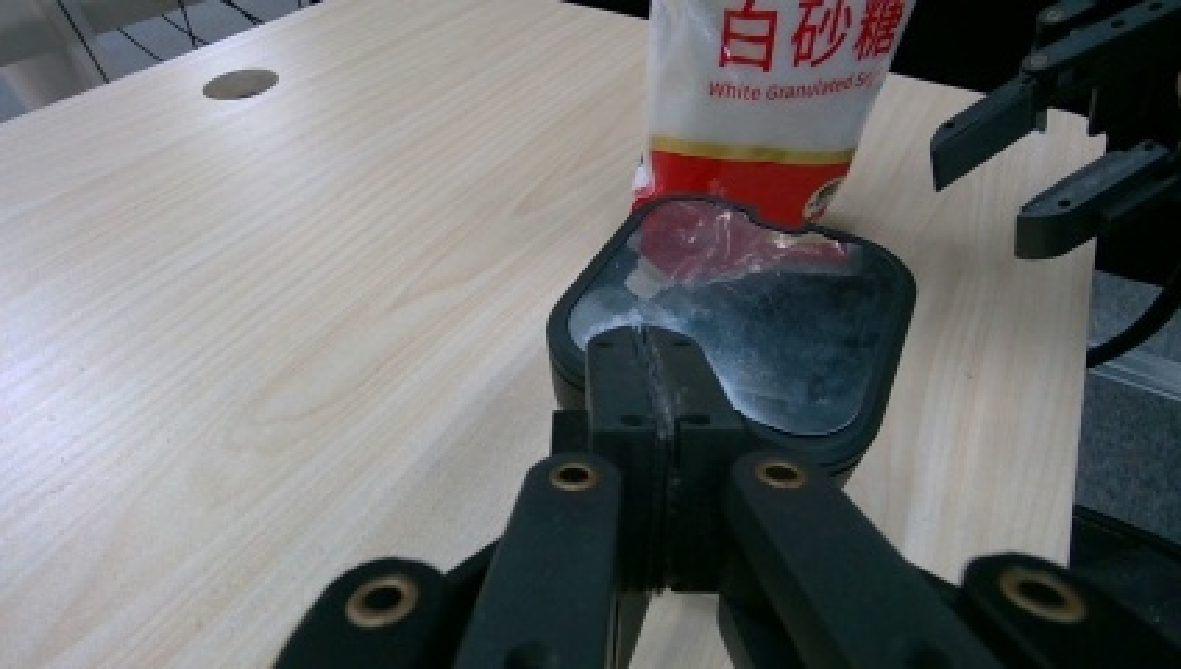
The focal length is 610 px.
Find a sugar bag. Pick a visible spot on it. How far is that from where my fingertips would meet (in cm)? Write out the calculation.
Where the fingertips would meet: at (642, 375), depth ≈ 11.4 cm
Sugar bag: at (772, 96), depth ≈ 21.0 cm
Forward = object depth - fingertip depth = 21.0 - 11.4 = 9.6 cm
Right of the fingertips ≈ 5.4 cm
Down from the fingertips ≈ -9.1 cm
Total distance = √(forward² + right² + down²) = √(9.6² + 5.4² + (-9.1)²) = 14.3 cm
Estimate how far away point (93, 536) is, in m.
0.195
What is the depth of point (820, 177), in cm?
24.1
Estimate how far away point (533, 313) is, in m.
0.262
